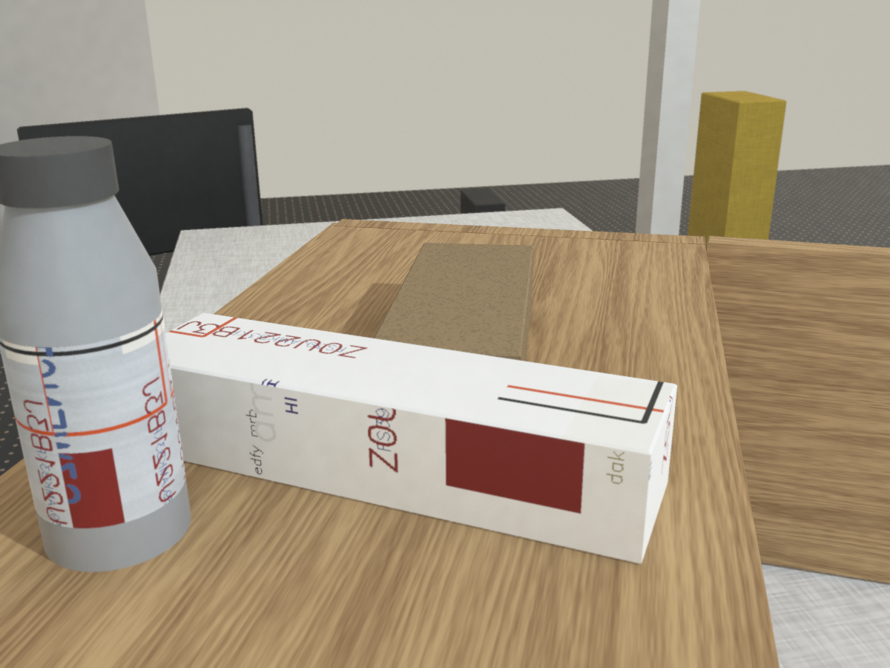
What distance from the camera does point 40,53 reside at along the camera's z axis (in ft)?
13.95

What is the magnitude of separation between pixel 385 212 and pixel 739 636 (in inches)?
166.10

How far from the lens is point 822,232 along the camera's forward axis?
3950 mm

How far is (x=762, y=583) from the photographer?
0.806ft

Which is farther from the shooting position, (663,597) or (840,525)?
(840,525)

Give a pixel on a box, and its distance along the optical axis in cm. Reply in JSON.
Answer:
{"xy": [429, 430], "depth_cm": 26.5}

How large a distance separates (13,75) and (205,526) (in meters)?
4.46

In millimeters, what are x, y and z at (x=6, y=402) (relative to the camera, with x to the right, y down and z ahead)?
(-1221, 191, 2436)

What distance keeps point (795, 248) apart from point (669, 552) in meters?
0.35

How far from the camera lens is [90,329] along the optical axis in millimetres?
228

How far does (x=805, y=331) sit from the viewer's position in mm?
566

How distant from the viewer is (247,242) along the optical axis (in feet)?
4.71

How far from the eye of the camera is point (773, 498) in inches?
24.19

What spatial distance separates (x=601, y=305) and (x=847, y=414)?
231 millimetres

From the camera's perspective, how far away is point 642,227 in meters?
2.03

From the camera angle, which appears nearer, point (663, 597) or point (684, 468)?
point (663, 597)

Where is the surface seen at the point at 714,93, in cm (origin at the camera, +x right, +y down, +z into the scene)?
(93.4, -83.4, 303.3)

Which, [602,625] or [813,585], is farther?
[813,585]
